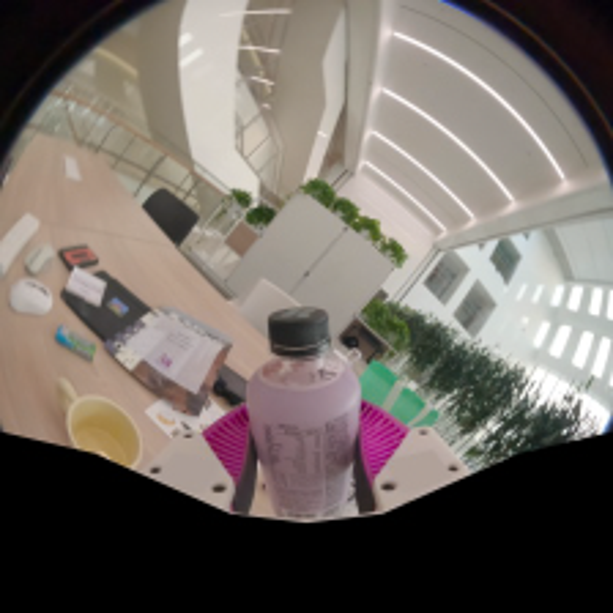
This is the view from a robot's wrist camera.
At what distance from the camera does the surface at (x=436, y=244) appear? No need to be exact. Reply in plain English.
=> Relative to the camera, the surface at (x=436, y=244) sits at a depth of 7.0 m.
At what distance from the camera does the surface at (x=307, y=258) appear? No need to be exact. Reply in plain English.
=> Relative to the camera, the surface at (x=307, y=258) sits at a depth of 2.8 m.
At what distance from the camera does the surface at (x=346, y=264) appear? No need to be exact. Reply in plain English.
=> Relative to the camera, the surface at (x=346, y=264) sits at a depth of 2.8 m.
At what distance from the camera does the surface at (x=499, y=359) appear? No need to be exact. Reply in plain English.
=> Relative to the camera, the surface at (x=499, y=359) sits at a depth of 2.3 m.
